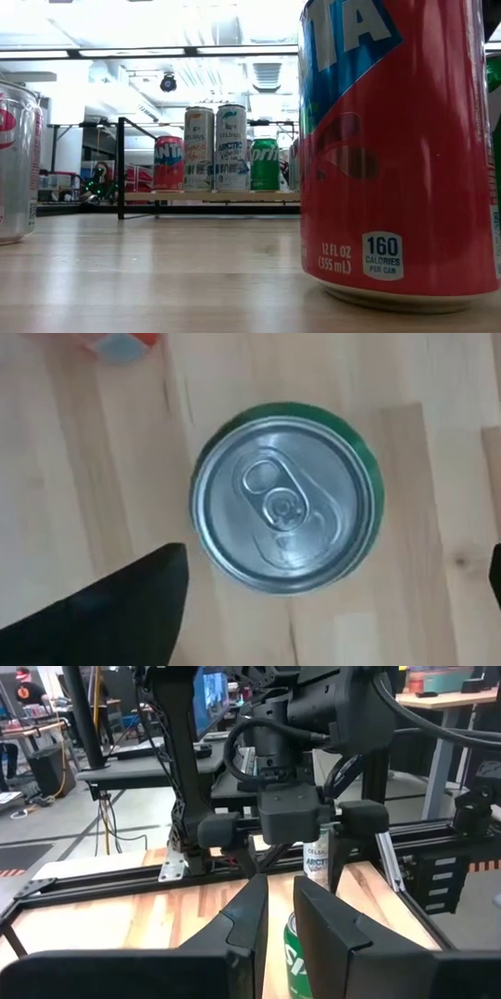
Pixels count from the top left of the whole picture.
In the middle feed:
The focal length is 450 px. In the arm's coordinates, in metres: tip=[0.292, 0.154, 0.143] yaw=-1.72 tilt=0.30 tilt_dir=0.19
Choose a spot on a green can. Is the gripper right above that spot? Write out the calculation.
Green can: pixel (283, 502)
Going straight down, the gripper lands at: (353, 545)
Error right in the picture ≈ -0.021 m
Error up in the picture ≈ 0.013 m
Picture right, in the arm's axes = (cos(yaw), sin(yaw)) = (cos(-1.72), sin(-1.72)) = (-0.149, -0.989)
Picture up, in the arm's axes = (-sin(yaw), cos(yaw)) = (0.989, -0.149)
Move = error right · picture right + error up · picture up = -0.021 · (-0.149, -0.989) + 0.013 · (0.989, -0.149) = (0.016, 0.019) m
Target = tip + move = (0.292, 0.154) + (0.016, 0.019) = (0.308, 0.173) m
Length of the move = √(0.016² + 0.019²) = 0.025 m
Lined up (within 0.02 m)? 0.025 ≥ 0.02, so no
